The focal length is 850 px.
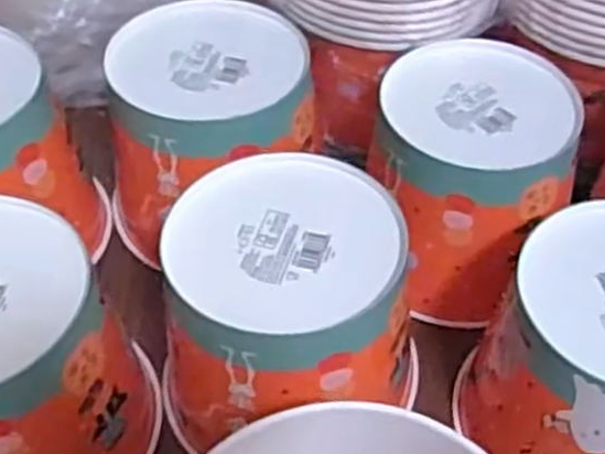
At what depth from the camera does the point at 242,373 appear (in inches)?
17.28

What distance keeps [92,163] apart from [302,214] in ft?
1.032

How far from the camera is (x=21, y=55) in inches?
22.73

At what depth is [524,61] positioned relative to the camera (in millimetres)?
578

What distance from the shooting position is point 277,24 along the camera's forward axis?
0.599 m

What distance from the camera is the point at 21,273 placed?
0.457m

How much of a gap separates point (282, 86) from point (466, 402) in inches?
9.27

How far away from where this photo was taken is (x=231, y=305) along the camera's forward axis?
434mm

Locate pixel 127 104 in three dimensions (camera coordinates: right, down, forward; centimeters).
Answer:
(-10.5, -7.6, 54.9)

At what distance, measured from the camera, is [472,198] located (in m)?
0.513

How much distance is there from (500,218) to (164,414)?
0.242 m

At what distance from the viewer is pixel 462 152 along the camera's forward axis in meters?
0.513

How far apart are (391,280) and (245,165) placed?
0.120m

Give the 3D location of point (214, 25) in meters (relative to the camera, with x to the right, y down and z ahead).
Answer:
(-0.057, -0.140, 0.607)

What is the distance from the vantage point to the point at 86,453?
47.3 centimetres

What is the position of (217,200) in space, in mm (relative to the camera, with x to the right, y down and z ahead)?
(-45, -15, 489)
